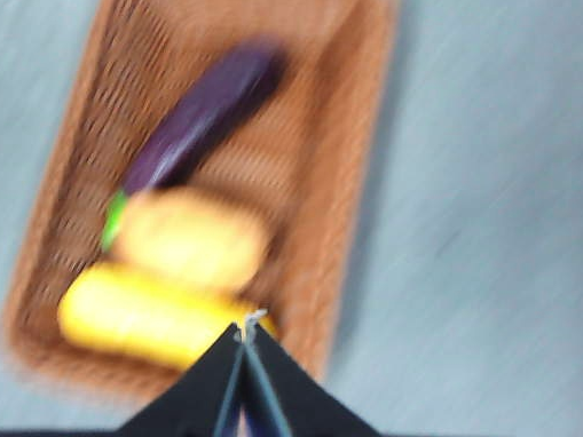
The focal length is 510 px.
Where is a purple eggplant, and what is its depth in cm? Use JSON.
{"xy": [202, 117], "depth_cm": 33.9}
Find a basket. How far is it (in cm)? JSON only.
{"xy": [333, 97], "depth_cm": 37.0}
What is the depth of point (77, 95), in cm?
33.7
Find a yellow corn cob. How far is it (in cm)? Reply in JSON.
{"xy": [144, 316], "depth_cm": 30.9}
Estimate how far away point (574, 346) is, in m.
0.33
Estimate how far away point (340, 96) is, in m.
0.36
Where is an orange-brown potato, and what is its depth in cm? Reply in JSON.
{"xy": [190, 240], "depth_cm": 29.9}
